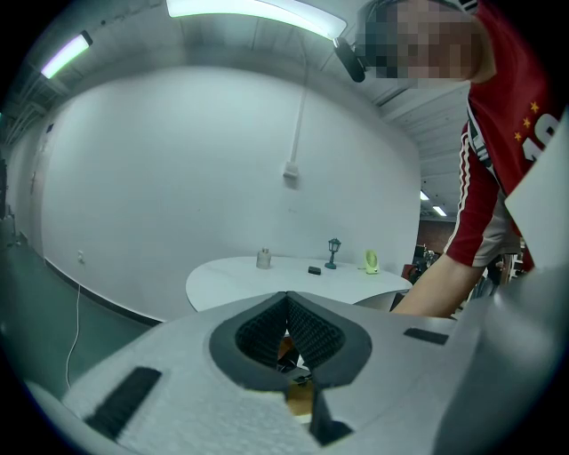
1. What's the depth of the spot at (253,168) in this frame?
about 0.819 m
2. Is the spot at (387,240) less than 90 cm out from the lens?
no
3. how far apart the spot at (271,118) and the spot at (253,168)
about 0.423 m
